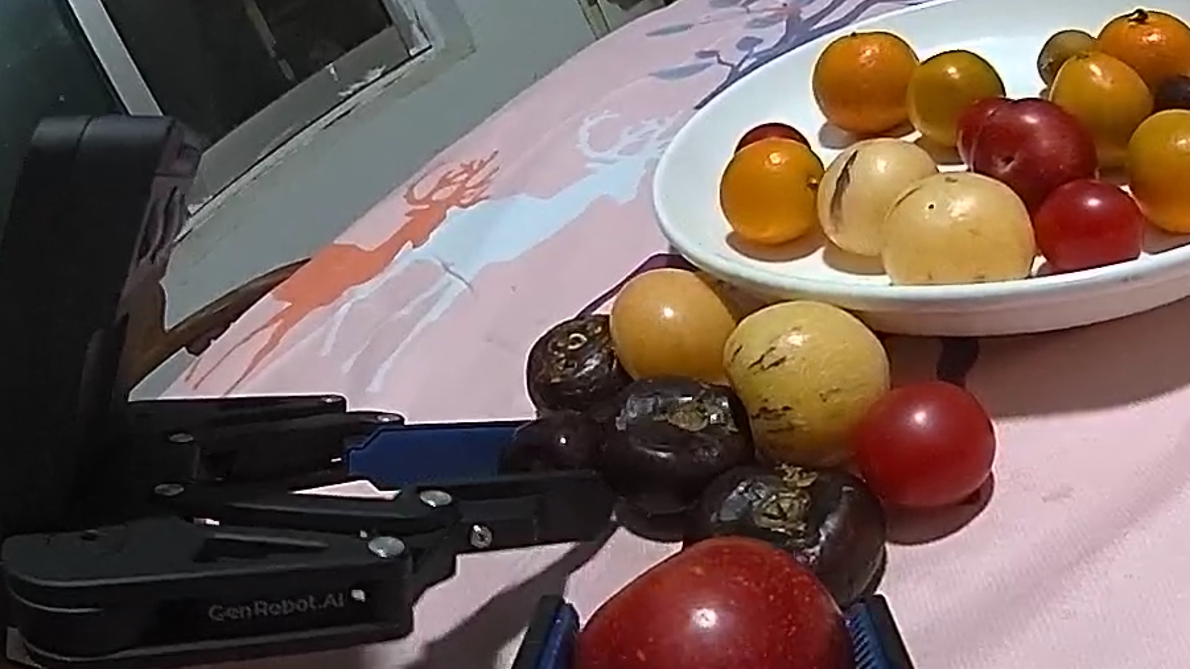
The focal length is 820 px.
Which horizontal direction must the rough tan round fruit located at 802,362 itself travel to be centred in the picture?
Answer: left
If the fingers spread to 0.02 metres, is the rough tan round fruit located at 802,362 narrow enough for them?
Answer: no
